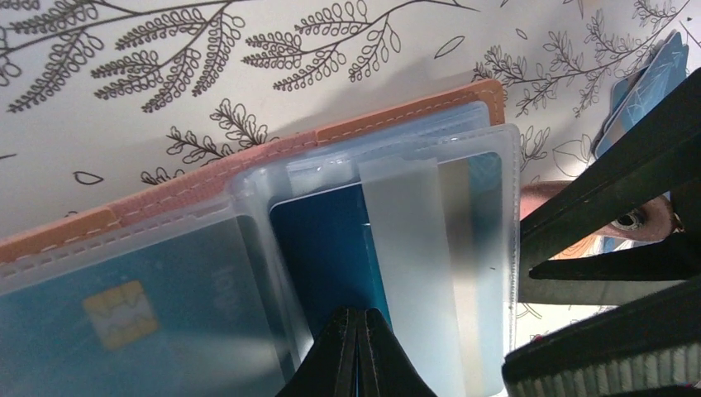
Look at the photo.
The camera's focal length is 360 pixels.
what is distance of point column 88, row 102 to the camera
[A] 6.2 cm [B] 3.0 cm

A

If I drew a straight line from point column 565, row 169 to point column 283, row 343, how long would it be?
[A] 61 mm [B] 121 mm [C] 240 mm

B

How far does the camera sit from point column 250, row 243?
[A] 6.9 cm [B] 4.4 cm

A

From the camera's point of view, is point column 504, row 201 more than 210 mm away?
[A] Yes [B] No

B

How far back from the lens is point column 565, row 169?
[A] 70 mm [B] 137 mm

B

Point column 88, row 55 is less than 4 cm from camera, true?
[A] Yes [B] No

B

